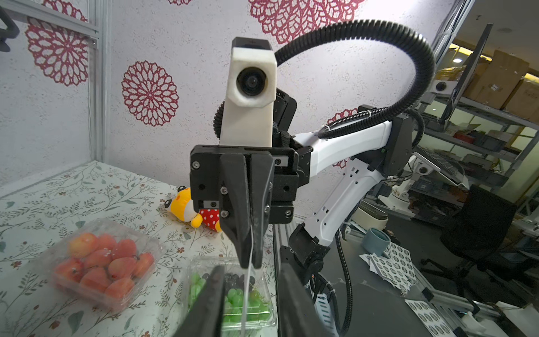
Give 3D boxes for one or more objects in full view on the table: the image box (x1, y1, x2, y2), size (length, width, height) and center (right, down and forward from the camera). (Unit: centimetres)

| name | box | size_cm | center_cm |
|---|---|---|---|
| plastic container of peaches | [36, 219, 162, 312] | [20.5, 11.6, 7.0] | [-32.7, 17.1, 34.2] |

